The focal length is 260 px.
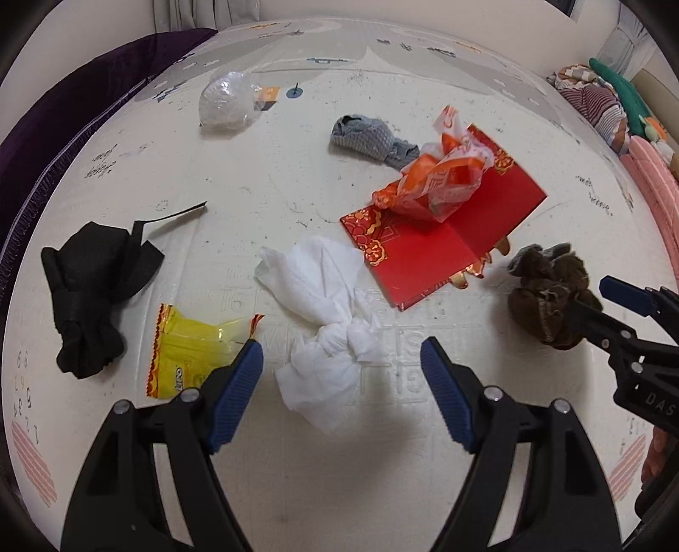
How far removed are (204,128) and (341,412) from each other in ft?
1.044

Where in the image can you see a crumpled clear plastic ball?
(227, 102)

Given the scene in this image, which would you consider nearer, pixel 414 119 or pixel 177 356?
pixel 177 356

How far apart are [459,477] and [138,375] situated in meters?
0.235

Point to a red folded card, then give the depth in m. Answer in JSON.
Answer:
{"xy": [444, 237], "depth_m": 0.196}

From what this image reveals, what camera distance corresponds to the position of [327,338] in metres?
0.138

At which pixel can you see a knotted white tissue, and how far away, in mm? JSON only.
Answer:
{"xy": [327, 322], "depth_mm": 144}

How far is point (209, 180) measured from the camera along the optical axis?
20.9cm

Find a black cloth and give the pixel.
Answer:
(92,288)

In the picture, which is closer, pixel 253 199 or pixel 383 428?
pixel 383 428

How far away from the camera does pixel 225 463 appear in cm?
12.0

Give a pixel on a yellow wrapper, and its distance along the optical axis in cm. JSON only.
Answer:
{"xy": [191, 345], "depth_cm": 12.7}

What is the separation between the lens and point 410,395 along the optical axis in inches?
5.83

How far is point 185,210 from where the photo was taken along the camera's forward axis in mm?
190

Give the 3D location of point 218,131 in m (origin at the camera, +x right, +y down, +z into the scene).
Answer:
(-0.138, -0.161, 0.237)

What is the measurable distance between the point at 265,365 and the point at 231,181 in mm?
161

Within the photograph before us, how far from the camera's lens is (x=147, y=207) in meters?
0.194

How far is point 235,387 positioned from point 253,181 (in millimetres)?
183

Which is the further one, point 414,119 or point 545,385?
point 414,119

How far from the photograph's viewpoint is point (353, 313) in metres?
0.152

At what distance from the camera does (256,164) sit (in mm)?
219

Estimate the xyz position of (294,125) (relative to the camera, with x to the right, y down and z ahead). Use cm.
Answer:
(-5.0, -16.2, 24.5)

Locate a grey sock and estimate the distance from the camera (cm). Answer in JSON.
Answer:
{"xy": [370, 140], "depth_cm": 21.1}
